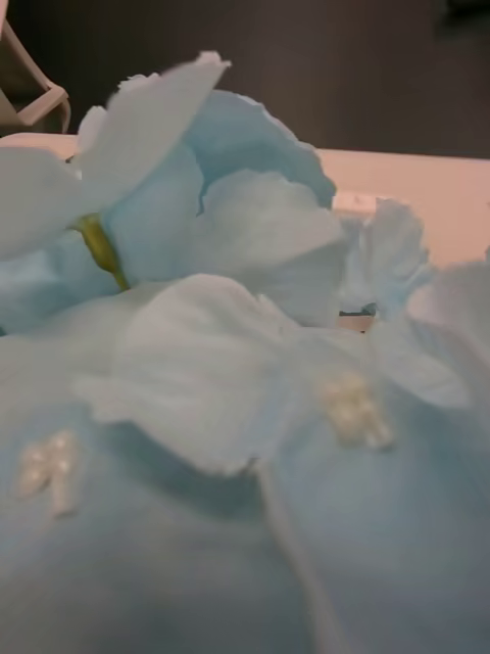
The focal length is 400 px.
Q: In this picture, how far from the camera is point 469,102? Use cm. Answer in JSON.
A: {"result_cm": 141.9}
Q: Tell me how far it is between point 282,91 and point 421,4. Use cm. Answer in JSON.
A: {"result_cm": 75.6}
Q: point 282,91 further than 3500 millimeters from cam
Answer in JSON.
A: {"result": false}
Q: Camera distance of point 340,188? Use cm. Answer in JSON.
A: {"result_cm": 40.3}
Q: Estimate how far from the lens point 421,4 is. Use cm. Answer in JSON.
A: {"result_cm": 163.3}
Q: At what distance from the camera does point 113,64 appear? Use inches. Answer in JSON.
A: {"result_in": 62.3}
